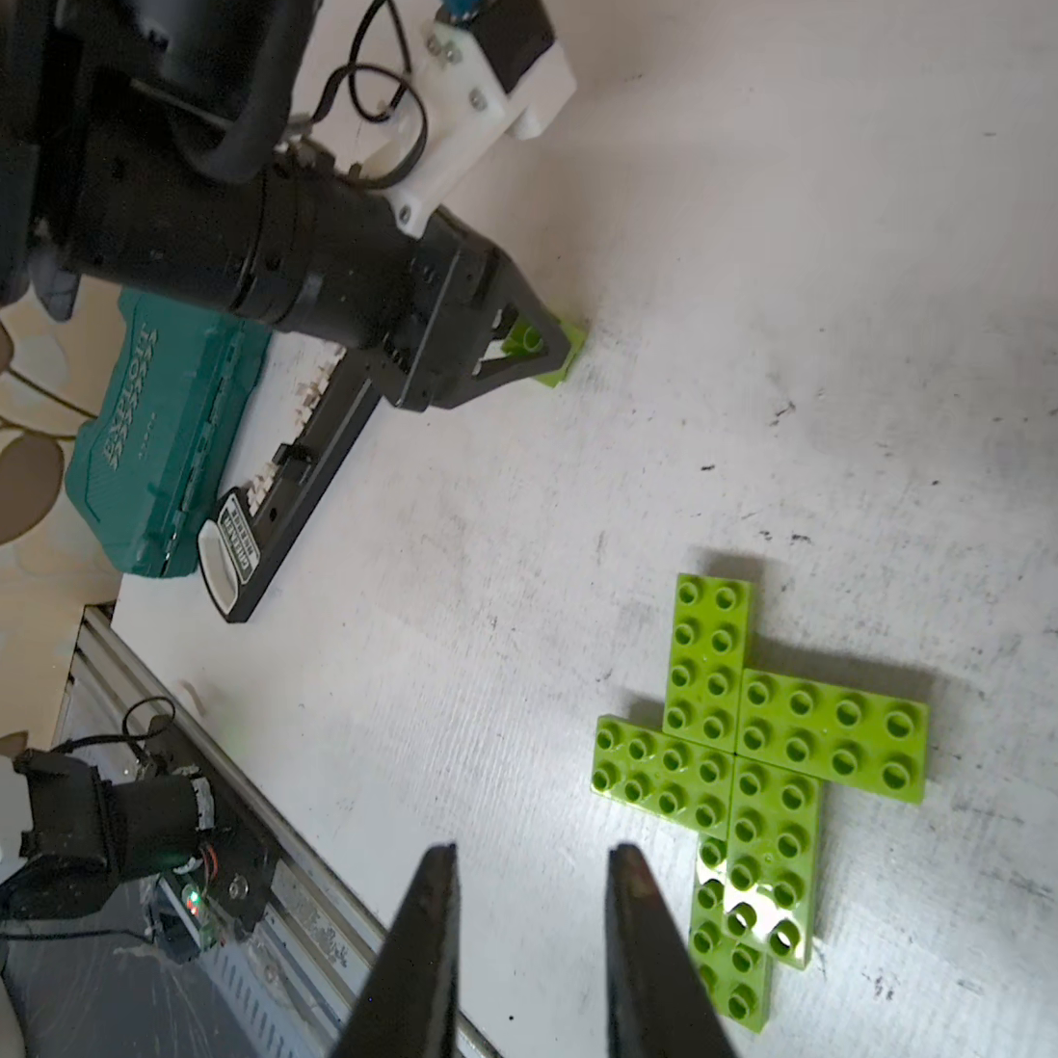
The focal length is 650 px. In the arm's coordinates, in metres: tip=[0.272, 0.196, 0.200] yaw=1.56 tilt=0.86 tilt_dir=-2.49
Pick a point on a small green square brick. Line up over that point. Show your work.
Small green square brick: at (842, 735)
Going straight down, the gripper lands at: (818, 745)
Offset right in the picture ≈ 0.008 m
Offset up in the picture ≈ 0.004 m
Picture right, in the arm's axes = (cos(yaw), sin(yaw)) = (cos(1.56), sin(1.56)) = (0.011, 1.000)
Picture up, in the arm's axes = (-sin(yaw), cos(yaw)) = (-1.000, 0.011)
Move = offset right × picture right + offset up × picture up = 0.008 × (0.011, 1.000) + 0.004 × (-1.000, 0.011) = (-0.004, 0.008) m
New position = tip + move = (0.272, 0.196) + (-0.004, 0.008) = (0.268, 0.204) m
Distance to move = √((-0.004)² + 0.008²) = 0.009 m
Lined up to begin with (within 0.02 m)? 0.009 < 0.02, so yes
